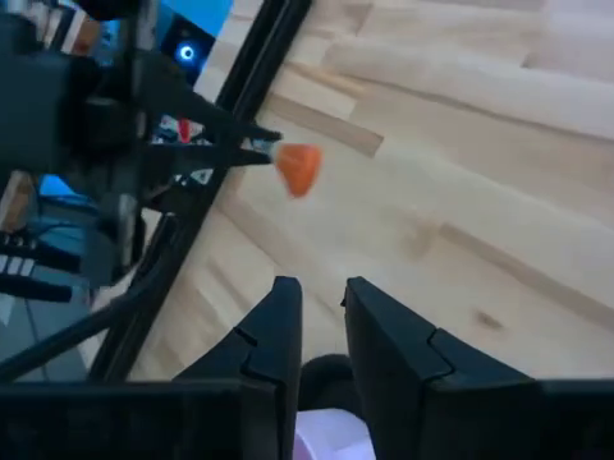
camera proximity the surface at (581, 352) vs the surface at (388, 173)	surface at (581, 352)
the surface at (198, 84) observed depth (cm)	64.8
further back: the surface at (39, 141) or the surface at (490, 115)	surface at (490, 115)
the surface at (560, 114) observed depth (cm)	29.9
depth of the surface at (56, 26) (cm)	136.7
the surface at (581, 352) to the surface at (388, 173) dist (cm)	20.1
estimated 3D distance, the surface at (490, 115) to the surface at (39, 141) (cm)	30.9
